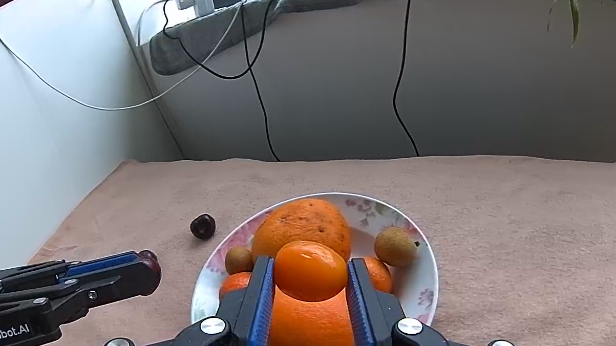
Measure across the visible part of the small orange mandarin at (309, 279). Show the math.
Actual span ~ 2.3 cm
Edge pixels: (306, 301), (315, 242)
Apparent span = sqrt((315 - 306)**2 + (301 - 242)**2) = 60 px
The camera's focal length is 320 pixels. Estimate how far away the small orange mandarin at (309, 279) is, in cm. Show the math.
Depth = focal length * actual span / apparent span = 320 * 2.3 / 60 = 12.3 cm
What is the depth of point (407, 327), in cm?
7.8
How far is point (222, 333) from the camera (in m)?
0.075
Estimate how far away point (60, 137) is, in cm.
41.2
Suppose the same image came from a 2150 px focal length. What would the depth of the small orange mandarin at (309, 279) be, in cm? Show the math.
Depth = focal length * actual span / apparent span = 2150 * 2.3 / 60 = 82.4 cm
